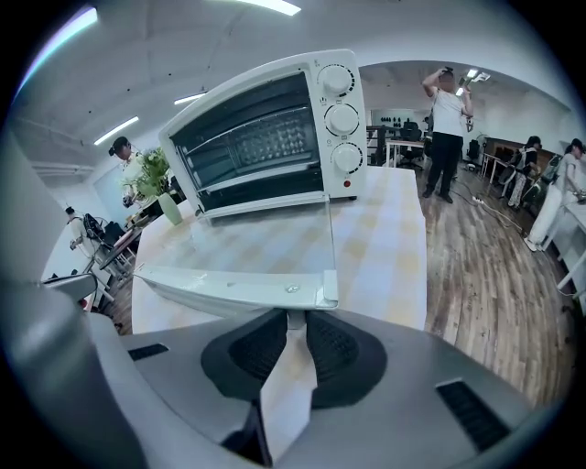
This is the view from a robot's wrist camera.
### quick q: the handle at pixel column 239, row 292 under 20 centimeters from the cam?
yes

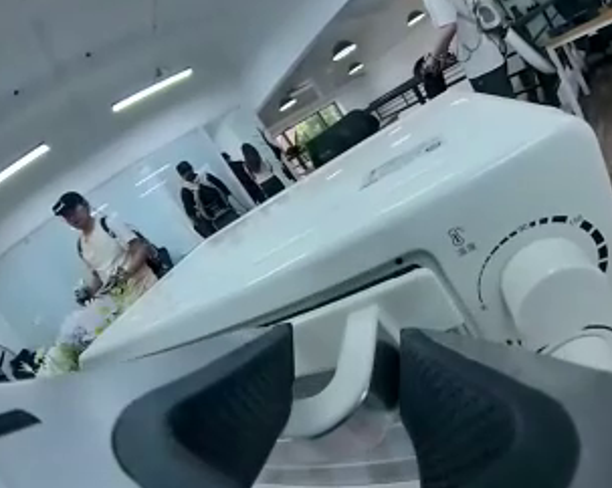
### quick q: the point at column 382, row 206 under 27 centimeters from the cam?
yes

